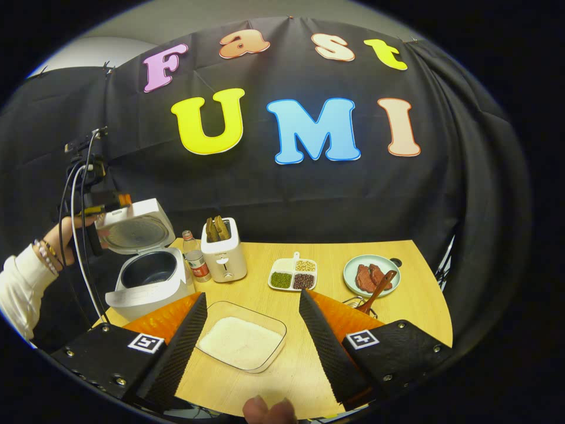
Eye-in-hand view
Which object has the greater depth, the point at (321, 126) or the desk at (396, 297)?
point at (321, 126)

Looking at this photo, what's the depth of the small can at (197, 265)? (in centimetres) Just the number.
52.4

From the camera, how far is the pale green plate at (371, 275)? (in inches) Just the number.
20.7

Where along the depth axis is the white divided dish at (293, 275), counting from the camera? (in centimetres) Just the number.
57.9

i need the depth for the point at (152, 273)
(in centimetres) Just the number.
48.7

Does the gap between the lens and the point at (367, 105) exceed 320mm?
yes

